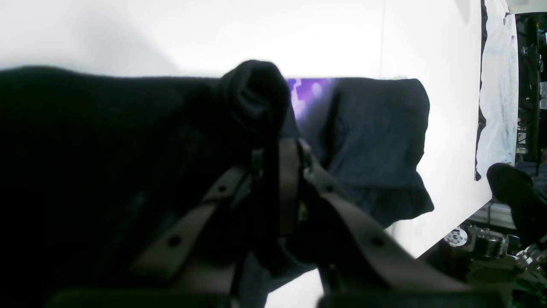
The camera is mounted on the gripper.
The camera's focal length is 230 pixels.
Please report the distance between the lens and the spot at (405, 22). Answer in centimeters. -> 28.9 cm
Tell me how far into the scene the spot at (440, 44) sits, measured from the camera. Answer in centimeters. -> 35.4 cm
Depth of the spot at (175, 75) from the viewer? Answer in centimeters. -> 13.2 cm
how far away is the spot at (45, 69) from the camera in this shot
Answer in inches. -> 4.1 in
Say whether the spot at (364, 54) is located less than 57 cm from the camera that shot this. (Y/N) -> Y
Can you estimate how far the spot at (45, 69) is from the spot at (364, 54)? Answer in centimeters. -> 25.2 cm
